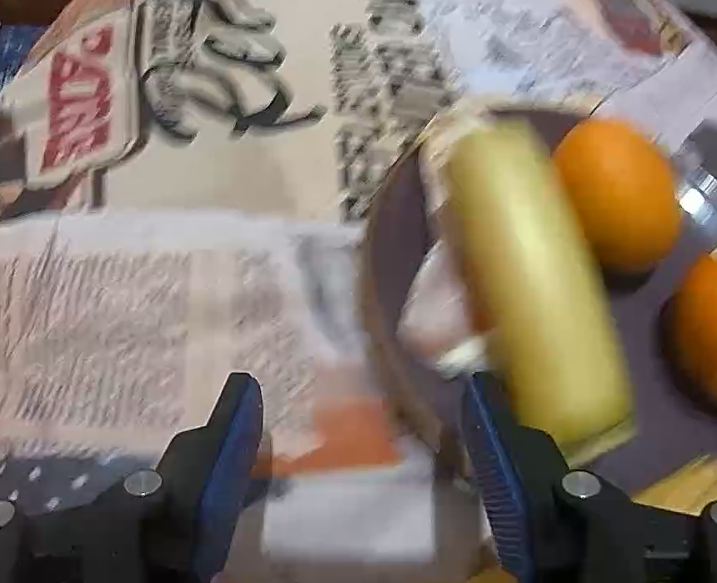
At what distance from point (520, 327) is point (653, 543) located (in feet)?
0.276

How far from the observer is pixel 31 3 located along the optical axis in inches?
23.47

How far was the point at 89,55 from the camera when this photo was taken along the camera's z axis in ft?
0.838

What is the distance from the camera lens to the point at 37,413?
145 mm

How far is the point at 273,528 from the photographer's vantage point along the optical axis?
0.447 feet

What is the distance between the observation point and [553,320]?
139mm

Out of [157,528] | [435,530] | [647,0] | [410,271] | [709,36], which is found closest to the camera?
[157,528]

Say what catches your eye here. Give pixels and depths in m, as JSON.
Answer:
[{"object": "banana", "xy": [535, 294], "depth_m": 0.142}]

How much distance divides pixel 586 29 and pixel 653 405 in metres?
0.313

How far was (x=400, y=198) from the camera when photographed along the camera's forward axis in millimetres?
195

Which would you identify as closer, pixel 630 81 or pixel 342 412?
pixel 342 412

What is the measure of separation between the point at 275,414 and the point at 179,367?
36 millimetres

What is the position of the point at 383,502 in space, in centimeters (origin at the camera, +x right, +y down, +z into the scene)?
(0.8, 6.4, 14.7)

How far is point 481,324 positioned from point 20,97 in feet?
0.866

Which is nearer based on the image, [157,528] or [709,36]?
[157,528]

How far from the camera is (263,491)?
5.62 inches

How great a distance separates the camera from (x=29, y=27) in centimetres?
61.5

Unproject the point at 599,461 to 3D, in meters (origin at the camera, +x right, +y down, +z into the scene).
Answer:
(0.083, 0.060, 0.157)
